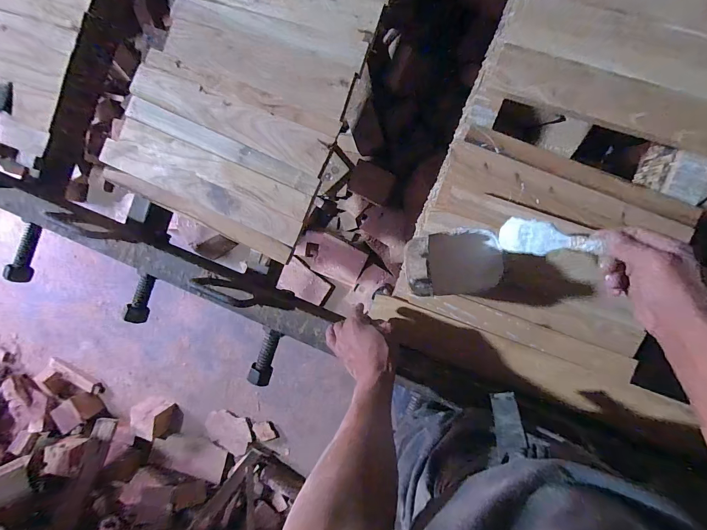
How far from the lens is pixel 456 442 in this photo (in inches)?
17.47

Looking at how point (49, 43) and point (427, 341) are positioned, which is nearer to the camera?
point (427, 341)

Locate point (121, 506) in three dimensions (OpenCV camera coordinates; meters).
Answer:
(-0.939, 0.976, 1.318)

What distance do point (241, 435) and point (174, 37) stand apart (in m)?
1.491

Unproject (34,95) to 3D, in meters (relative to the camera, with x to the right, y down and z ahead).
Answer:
(-0.751, -0.398, 0.768)

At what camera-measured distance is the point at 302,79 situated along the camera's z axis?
65.0cm

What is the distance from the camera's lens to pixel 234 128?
0.677 m

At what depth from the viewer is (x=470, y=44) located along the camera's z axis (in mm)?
930

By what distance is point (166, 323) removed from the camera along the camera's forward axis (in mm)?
1561

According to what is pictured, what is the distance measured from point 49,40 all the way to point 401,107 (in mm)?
908

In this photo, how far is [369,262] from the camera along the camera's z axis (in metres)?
1.292

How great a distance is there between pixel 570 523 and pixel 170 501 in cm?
164.6

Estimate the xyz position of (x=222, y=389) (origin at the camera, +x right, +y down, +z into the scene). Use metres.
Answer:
(-0.612, 0.584, 1.526)

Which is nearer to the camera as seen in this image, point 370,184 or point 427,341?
point 427,341

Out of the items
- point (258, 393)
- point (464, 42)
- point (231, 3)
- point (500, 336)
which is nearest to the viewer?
point (500, 336)

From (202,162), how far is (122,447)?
152.3 cm

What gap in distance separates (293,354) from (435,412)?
37.43 inches

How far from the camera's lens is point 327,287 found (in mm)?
1355

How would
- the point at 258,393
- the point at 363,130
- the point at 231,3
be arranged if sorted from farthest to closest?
the point at 258,393 → the point at 363,130 → the point at 231,3

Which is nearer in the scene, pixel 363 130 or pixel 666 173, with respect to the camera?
pixel 666 173

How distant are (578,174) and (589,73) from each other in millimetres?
175

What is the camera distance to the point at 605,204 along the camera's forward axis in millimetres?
560

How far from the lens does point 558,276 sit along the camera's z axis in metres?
0.565
